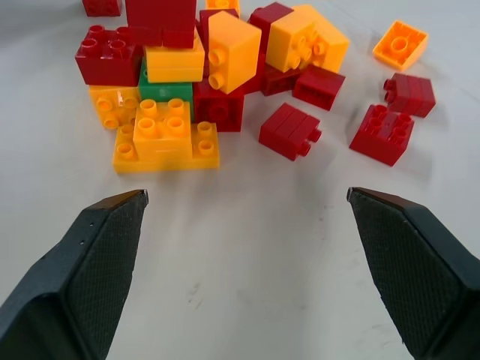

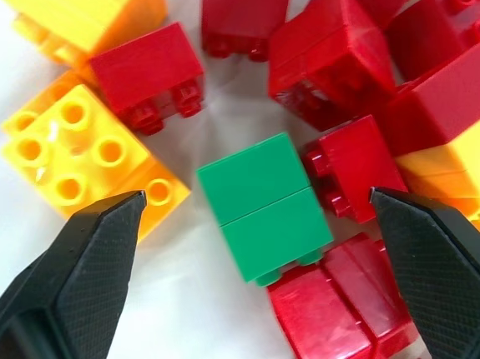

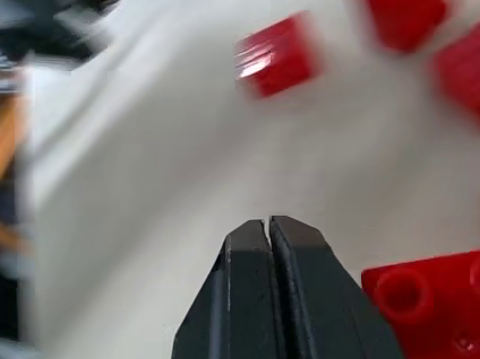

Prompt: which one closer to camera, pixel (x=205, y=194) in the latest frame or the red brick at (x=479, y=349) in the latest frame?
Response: the red brick at (x=479, y=349) in the latest frame

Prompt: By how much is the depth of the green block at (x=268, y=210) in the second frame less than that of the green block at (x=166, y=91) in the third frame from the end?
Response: 6.6 centimetres

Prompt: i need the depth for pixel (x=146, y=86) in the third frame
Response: roughly 26.5 centimetres

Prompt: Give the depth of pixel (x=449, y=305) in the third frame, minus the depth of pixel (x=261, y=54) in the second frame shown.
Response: -4.2 centimetres

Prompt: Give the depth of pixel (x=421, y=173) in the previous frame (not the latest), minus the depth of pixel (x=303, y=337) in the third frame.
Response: 4.5 centimetres

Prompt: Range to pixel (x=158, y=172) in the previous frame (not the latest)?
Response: roughly 11.1 centimetres

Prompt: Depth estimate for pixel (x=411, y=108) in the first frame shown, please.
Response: roughly 22.0 centimetres

